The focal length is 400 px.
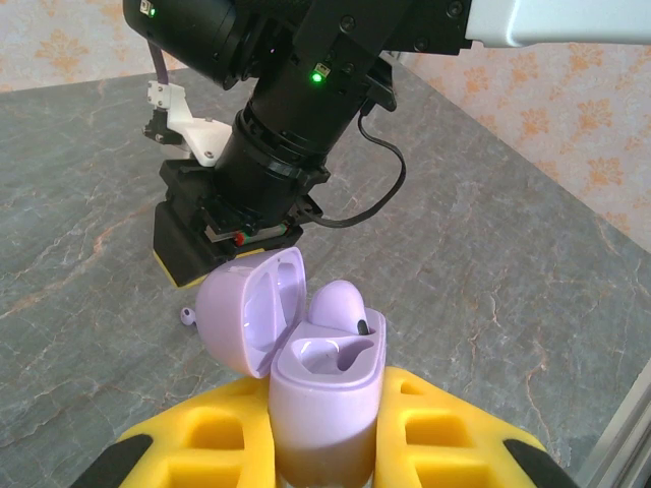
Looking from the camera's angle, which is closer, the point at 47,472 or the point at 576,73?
the point at 47,472

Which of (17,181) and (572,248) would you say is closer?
(17,181)

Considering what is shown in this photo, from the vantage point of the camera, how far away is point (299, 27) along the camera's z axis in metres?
0.170

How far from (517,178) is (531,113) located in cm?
15.6

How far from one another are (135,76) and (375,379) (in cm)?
63.7

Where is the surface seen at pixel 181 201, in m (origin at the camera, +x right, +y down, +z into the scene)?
(-0.084, -0.026, 0.241)

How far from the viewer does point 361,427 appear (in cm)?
6.6

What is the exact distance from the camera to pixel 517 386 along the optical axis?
39.7 centimetres

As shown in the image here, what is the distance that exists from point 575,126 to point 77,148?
29.11 inches

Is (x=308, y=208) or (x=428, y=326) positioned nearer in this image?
(x=308, y=208)

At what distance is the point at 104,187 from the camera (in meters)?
0.433

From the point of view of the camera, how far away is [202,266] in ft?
0.832

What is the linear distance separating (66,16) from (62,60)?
5.5cm

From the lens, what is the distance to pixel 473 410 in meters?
0.069

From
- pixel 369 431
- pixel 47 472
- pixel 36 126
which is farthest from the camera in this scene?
pixel 36 126

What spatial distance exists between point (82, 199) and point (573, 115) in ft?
2.395

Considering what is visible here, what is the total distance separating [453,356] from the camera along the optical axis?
0.403m

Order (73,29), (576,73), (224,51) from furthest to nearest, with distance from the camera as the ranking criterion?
(576,73) > (73,29) > (224,51)

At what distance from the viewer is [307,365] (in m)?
0.076

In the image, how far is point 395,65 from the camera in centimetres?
79.8

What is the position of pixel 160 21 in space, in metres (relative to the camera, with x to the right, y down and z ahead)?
(-0.078, -0.108, 0.192)

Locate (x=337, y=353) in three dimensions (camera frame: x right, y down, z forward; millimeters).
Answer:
(3, 21, 78)

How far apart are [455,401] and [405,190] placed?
1.640ft
